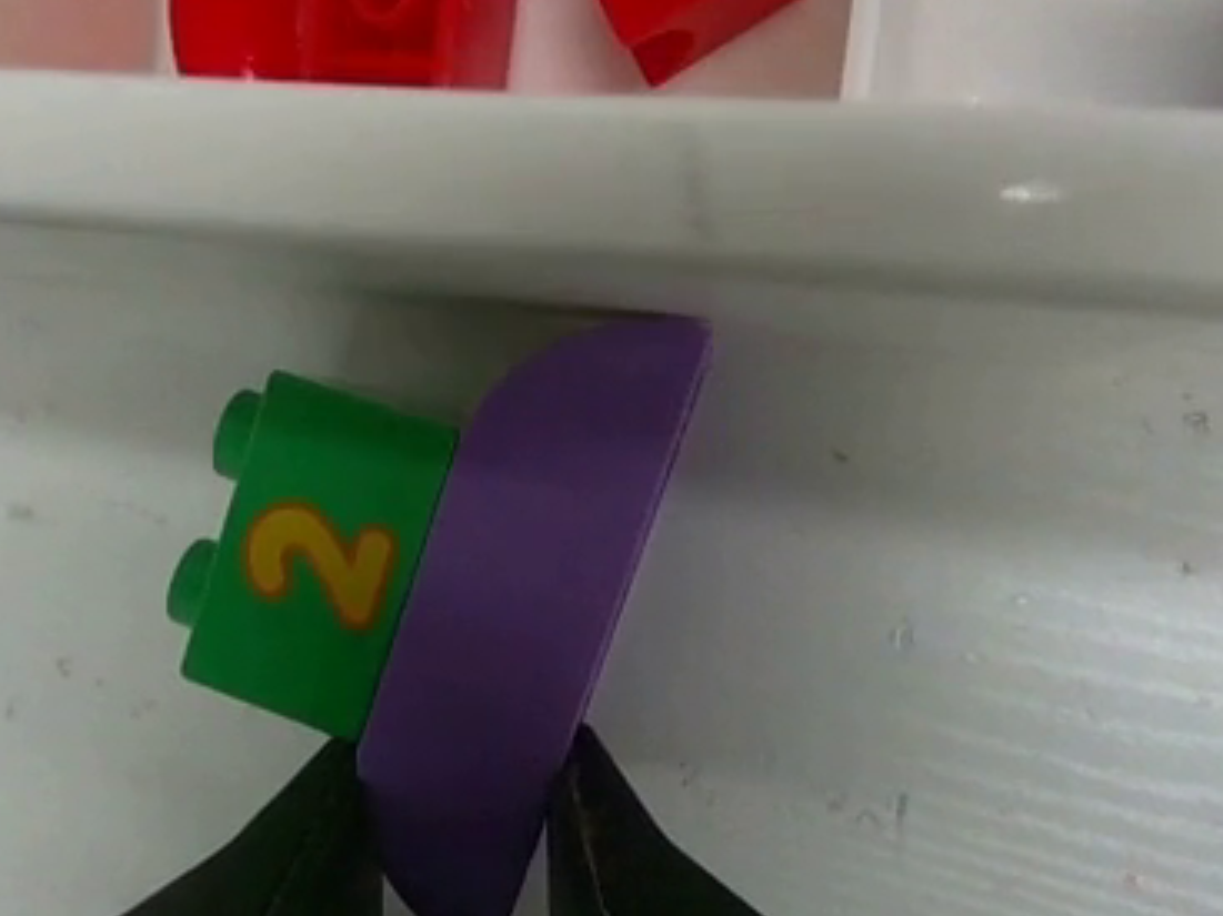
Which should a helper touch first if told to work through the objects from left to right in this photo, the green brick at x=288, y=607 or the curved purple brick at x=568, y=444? the green brick
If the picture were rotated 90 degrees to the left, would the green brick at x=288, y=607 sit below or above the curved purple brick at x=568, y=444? below
